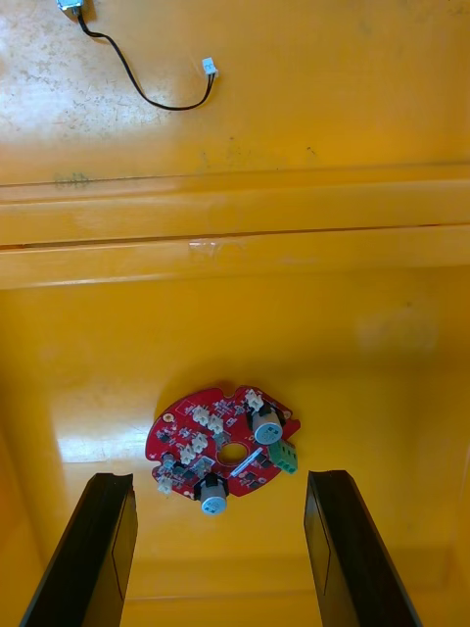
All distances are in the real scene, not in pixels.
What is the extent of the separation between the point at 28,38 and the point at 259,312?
17.0 cm

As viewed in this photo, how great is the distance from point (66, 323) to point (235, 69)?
0.517 ft

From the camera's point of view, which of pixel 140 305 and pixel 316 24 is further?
pixel 140 305

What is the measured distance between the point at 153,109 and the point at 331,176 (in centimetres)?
9.1

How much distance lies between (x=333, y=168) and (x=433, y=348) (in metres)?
0.119

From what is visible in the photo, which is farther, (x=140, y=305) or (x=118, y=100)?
(x=140, y=305)

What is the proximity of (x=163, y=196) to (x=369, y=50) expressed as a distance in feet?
0.406

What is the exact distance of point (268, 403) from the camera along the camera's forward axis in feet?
0.730

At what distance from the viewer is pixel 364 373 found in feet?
0.747

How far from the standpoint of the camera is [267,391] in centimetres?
23.2

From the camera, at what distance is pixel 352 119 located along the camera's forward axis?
7.17 inches

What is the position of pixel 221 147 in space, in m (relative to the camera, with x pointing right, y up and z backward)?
(-0.002, 0.076, -0.186)

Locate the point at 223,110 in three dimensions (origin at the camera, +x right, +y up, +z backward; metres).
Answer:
(-0.001, 0.092, -0.181)

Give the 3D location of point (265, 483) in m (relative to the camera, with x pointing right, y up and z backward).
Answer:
(0.026, -0.118, -0.251)

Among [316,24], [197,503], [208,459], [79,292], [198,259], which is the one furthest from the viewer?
[197,503]

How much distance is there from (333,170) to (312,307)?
7.2 cm

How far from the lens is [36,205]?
0.434ft

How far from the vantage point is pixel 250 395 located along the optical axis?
216 mm

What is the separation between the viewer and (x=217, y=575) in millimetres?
287

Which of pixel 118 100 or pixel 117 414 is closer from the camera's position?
pixel 118 100

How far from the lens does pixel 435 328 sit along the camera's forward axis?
0.218 m

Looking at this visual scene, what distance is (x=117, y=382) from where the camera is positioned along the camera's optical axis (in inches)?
9.05

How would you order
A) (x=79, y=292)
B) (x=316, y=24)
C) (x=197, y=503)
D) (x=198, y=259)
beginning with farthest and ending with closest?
(x=197, y=503) → (x=79, y=292) → (x=316, y=24) → (x=198, y=259)
